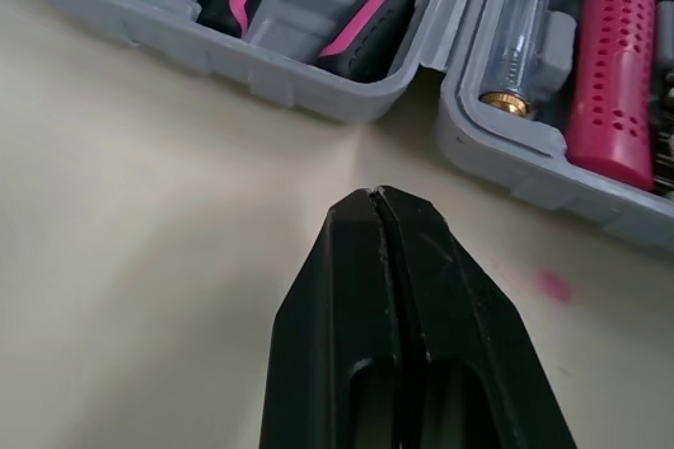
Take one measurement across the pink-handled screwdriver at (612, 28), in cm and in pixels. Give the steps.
Physical size ≈ 2.1 cm
Edges: (580, 28), (653, 29)
Size in pixels = √((653 − 580)² + (29 − 28)²) = 73 px
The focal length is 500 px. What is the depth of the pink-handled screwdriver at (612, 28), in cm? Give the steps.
Depth = focal length × physical size ÷ size in pixels = 500 × 2.1 ÷ 73 = 14.4 cm
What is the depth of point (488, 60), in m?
0.132
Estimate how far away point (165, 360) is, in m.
0.104
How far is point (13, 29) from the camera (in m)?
0.141
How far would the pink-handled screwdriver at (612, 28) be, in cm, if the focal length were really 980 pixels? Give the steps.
Depth = focal length × physical size ÷ size in pixels = 980 × 2.1 ÷ 73 = 28.2 cm
